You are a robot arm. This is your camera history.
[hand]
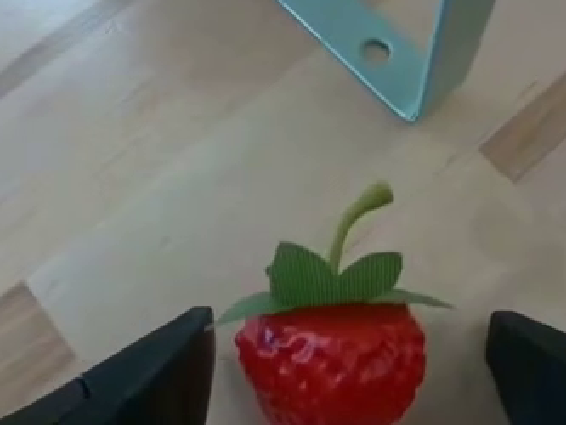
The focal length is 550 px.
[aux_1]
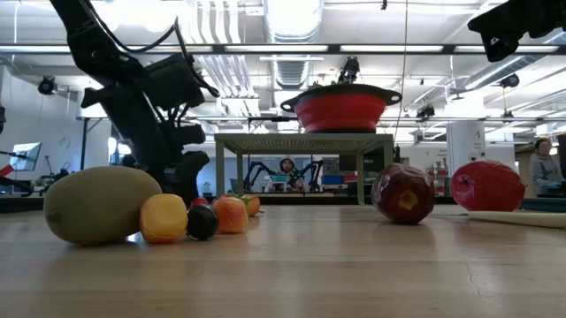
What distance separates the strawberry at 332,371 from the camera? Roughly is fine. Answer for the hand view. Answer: About 8 centimeters.
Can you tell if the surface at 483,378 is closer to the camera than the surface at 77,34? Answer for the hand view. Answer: Yes.
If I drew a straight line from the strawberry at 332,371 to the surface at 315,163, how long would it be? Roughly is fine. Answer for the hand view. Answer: About 5 centimeters.
